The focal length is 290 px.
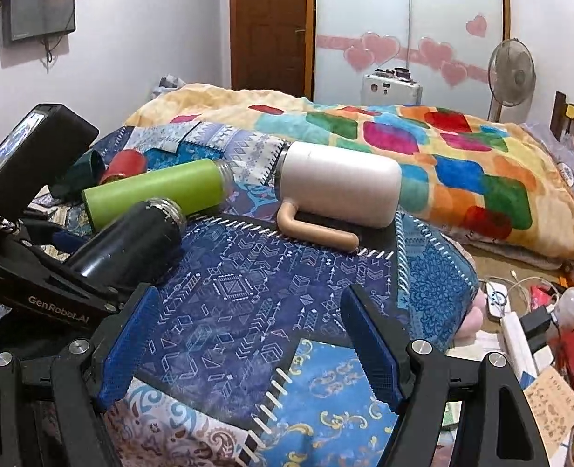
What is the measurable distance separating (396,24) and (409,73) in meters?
0.42

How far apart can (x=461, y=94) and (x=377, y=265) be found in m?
2.10

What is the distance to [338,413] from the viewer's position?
0.16 m

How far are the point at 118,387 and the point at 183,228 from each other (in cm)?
20.1

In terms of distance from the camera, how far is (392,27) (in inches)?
61.27

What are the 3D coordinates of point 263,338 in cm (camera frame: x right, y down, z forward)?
(-1.6, 7.9, 20.6)

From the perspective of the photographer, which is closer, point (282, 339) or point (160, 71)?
point (282, 339)

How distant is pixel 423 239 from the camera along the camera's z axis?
37.2 centimetres

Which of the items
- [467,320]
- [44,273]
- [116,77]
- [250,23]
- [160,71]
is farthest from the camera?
[250,23]

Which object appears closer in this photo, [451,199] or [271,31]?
[451,199]

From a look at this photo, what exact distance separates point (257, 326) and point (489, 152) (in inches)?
33.89

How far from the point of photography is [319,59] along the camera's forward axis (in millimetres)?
1849

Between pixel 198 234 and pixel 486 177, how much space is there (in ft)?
2.36

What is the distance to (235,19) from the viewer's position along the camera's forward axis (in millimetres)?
2254

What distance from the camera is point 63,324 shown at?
11.0cm

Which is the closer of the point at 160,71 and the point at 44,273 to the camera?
the point at 44,273

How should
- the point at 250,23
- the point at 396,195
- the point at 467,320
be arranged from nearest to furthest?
1. the point at 396,195
2. the point at 467,320
3. the point at 250,23

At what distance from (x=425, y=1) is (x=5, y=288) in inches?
92.80

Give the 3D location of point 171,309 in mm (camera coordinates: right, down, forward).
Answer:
(-92, 63, 216)

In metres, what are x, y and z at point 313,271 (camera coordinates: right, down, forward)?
(0.025, 0.036, 0.272)

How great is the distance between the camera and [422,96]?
69.52 inches

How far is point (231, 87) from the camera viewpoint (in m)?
2.70

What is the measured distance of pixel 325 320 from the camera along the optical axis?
0.739 feet
